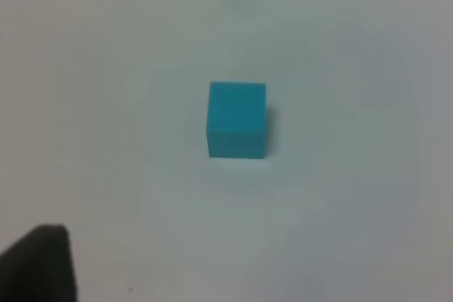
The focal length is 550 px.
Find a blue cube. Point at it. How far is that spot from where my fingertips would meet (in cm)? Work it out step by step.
Where the fingertips would meet: pixel (254, 243), depth ≈ 12.0 cm
Blue cube: pixel (236, 110), depth ≈ 37.9 cm
Forward = object depth − fingertip depth = 37.9 − 12.0 = 25.9 cm
Right of the fingertips ≈ -0.7 cm
Down from the fingertips ≈ -2.7 cm
Total distance = √(forward² + right² + down²) = √(25.9² + (-0.7)² + (-2.7)²) = 26.0 cm
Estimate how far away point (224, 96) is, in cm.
38.6
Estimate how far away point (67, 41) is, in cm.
46.6
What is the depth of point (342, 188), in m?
0.391
